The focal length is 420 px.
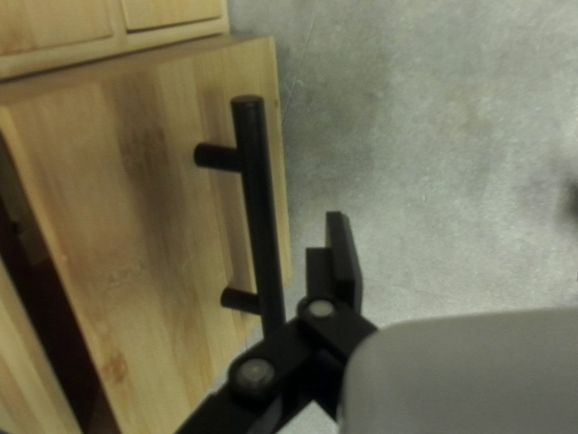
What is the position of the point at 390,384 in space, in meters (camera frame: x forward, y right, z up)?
(0.074, 0.018, -0.029)

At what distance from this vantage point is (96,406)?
0.191 m

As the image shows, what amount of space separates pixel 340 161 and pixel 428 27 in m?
0.083

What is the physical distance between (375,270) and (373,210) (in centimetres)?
4.3

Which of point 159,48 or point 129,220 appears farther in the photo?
point 159,48

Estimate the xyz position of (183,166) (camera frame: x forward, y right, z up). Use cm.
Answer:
(17.6, -4.2, 2.0)

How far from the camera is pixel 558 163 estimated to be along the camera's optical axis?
0.202 meters

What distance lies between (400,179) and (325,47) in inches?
3.18

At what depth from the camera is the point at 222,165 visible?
6.94 inches

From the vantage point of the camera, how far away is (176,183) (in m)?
0.174

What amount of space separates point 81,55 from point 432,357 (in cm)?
15.3

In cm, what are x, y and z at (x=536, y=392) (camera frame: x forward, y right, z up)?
(6.9, 4.1, -2.9)

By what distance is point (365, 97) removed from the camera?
22.9 cm

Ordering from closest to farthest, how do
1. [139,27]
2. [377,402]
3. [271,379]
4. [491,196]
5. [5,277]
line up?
1. [377,402]
2. [271,379]
3. [5,277]
4. [139,27]
5. [491,196]

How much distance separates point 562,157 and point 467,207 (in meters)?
0.051

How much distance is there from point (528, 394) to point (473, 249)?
184 millimetres

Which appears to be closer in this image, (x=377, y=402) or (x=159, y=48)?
(x=377, y=402)

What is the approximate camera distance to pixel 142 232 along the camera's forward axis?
16.2 centimetres

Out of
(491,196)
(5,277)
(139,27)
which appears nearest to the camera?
(5,277)

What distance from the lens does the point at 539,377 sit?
7.1cm

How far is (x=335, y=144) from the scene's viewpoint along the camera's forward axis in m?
0.249

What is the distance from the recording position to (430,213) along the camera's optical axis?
24.2 cm

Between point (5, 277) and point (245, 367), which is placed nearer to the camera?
point (245, 367)
